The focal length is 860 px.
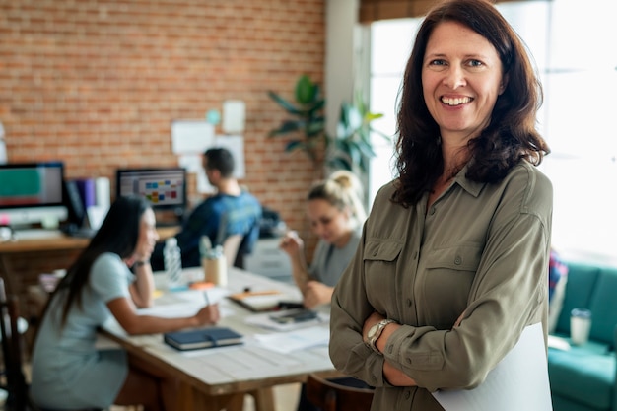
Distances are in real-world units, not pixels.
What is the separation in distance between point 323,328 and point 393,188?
5.02 ft

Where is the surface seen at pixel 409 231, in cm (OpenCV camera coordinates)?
(19, 5, 163)

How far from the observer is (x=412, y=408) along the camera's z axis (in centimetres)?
158

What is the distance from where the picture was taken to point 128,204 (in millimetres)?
3400

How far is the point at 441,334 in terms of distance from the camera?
1445mm

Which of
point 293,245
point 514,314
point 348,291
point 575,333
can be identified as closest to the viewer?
point 514,314

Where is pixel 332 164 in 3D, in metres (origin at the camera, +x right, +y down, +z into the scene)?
(0.19, -0.33, 6.74)

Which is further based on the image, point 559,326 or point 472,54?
point 559,326

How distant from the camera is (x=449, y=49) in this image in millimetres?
1556

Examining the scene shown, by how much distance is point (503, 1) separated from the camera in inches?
225

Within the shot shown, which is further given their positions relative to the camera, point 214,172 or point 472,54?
point 214,172

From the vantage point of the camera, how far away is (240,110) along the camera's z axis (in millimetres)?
6781

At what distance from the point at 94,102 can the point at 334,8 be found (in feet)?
6.90

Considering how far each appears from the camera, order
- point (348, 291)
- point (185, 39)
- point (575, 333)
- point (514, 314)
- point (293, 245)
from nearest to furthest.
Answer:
point (514, 314) → point (348, 291) → point (293, 245) → point (575, 333) → point (185, 39)

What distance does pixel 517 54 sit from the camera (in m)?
1.55

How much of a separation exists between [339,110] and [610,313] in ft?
10.2

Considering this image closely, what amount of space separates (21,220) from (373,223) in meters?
4.52

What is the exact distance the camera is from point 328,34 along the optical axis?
7062mm

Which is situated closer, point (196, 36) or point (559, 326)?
point (559, 326)

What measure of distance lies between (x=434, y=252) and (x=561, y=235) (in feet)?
14.2

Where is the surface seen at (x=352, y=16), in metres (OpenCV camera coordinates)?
(0.35, -1.51, 6.82)

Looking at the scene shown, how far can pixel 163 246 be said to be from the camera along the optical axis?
527 centimetres

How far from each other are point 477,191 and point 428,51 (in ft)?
0.95
